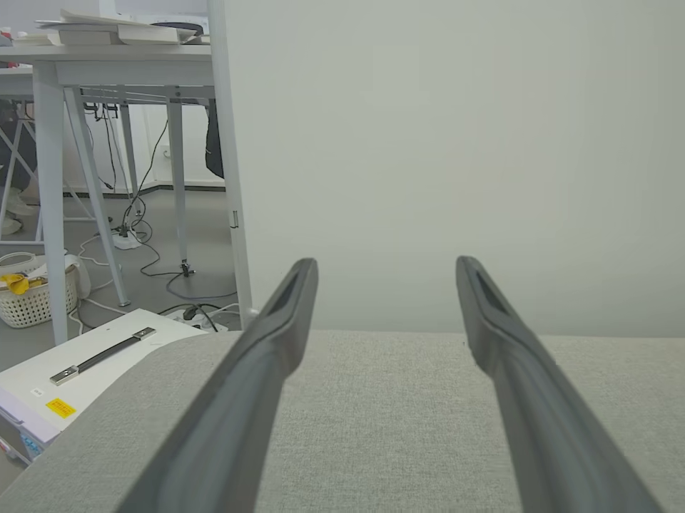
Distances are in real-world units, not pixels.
### So how far is the spot at pixel [158, 432] from the spot at pixel [611, 421]?
Taking depth into account, the spot at pixel [158, 432] and the spot at pixel [611, 421] are 0.396 m apart.

### what is distance of the spot at pixel [611, 421] to the camera
The spot at pixel [611, 421] sits 0.285 m from the camera.

### Camera-to-spot at pixel [616, 306] range?
The image puts the spot at pixel [616, 306] at a depth of 0.554 m.

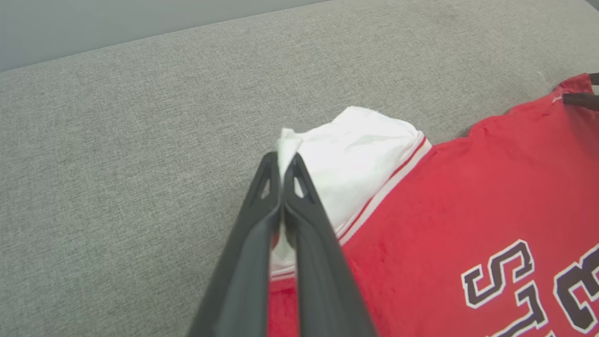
### So how far is the spot at pixel [36, 175] from the spot at pixel [210, 231]?
Taking depth into account, the spot at pixel [36, 175] and the spot at pixel [210, 231] are 0.114 m apart.

### what is distance of the spot at pixel [210, 231] to the camera
The spot at pixel [210, 231] sits 0.175 m from the camera.

### Camera-to-spot at pixel [36, 175] range?
The image puts the spot at pixel [36, 175] at a depth of 0.164 m.

